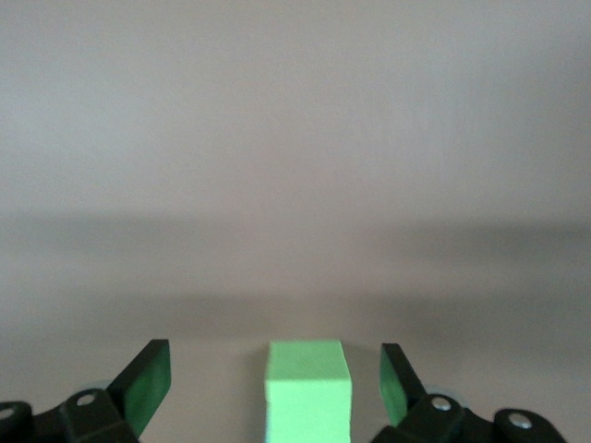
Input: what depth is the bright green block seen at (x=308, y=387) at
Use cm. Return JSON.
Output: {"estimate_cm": 24.9}
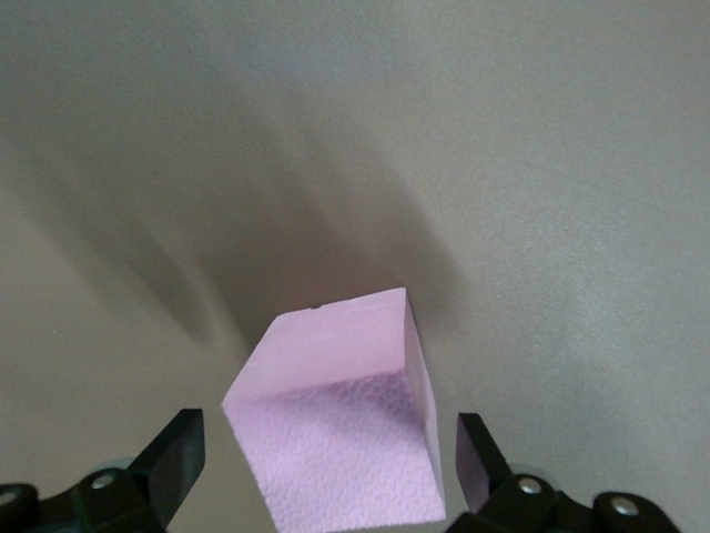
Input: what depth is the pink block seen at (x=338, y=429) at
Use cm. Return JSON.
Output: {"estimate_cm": 12.2}
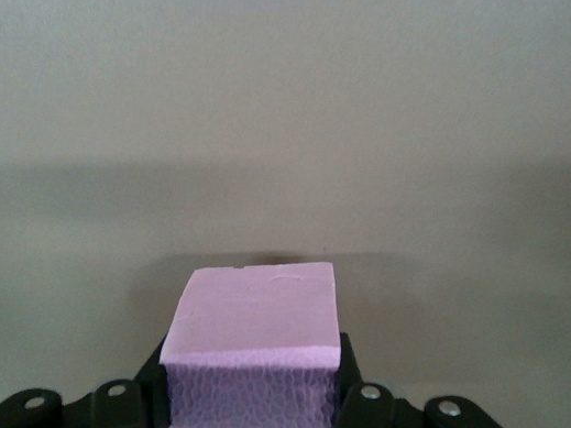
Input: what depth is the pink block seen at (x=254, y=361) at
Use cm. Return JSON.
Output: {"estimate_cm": 13.0}
